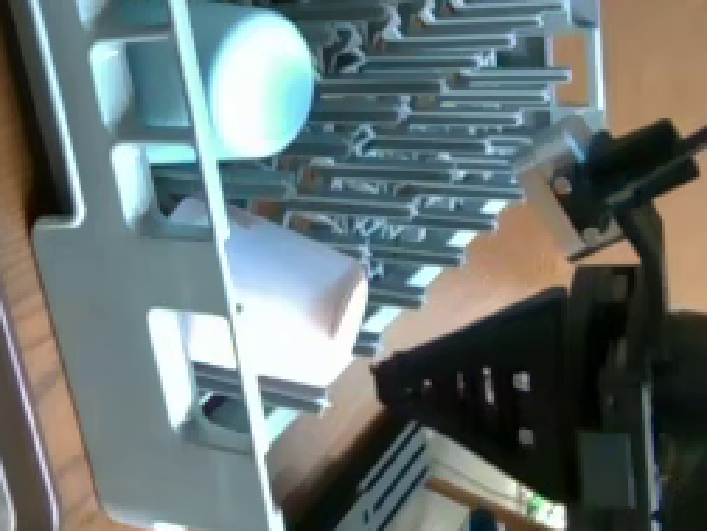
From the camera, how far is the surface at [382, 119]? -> In camera coordinates, the surface at [382, 119] has a depth of 0.58 metres.
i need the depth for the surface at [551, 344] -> The distance between the lens and the surface at [551, 344] is 0.32 metres.
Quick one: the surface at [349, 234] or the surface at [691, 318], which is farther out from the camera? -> Comparing how far the surface at [691, 318] and the surface at [349, 234] are from the camera, the farther is the surface at [349, 234].
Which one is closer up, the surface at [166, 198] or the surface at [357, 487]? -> Looking at the surface at [166, 198] and the surface at [357, 487], the camera sits closer to the surface at [166, 198].
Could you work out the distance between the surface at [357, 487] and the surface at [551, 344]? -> The surface at [551, 344] lies at a distance from the surface at [357, 487] of about 0.34 metres.
